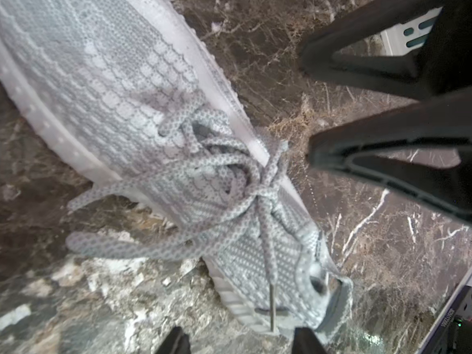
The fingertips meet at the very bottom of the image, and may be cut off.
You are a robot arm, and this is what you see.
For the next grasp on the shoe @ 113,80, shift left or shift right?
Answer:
I'd say left.
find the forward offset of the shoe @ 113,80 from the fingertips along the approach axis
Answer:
About 68 millimeters.
